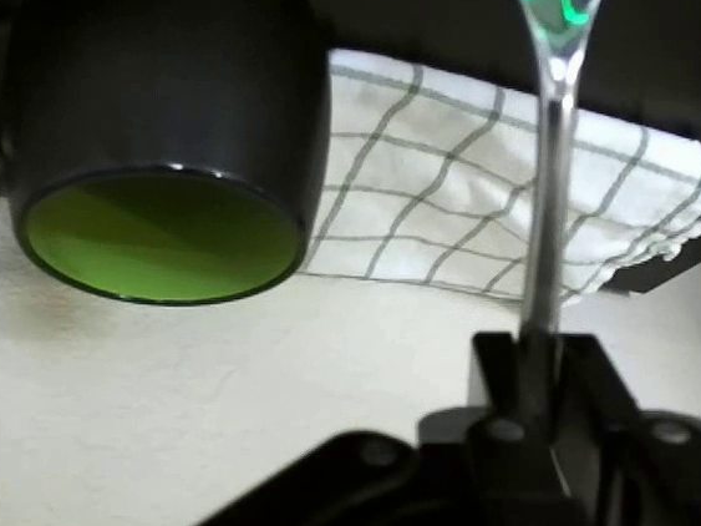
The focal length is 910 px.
Question: Now find how far the spoon at <554, 141> is from the black mug at <172, 89>. I need it in cm.
Answer: about 13.0 cm

Question: Give me the depth of the black mug at <172, 89>. I need it in cm.
Answer: about 25.3 cm

Question: Is the spot at <296, 79> more in the foreground than the spoon at <554, 141>? True or false?
Answer: false

Question: How much distance separates the camera from the spot at <328, 121> in cm?
Answer: about 30.7 cm

Question: How much distance separates the camera from the spot at <653, 3> in cm?
Answer: about 35.2 cm

Question: please estimate depth for the spot at <66, 439>
I need it in cm.
Answer: about 39.3 cm

Question: From the camera, how far is the spot at <384, 77> in cm?
Answer: about 36.8 cm

